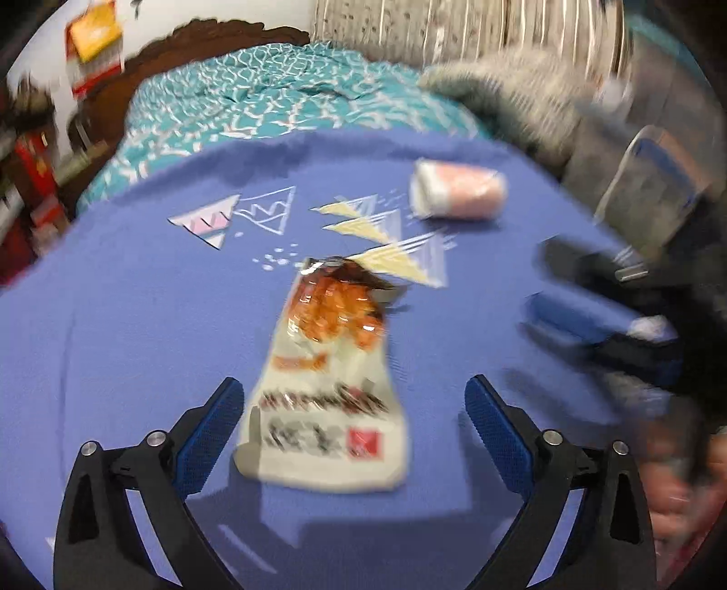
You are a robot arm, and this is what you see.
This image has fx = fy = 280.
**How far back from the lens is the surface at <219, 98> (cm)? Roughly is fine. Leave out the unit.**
80

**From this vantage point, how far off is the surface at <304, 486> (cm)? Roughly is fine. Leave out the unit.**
10

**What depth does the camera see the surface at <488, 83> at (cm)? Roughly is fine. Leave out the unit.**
41

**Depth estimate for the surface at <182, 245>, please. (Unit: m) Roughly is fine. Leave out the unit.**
0.21

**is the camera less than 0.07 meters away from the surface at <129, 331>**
No.

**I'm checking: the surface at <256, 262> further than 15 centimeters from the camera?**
Yes.

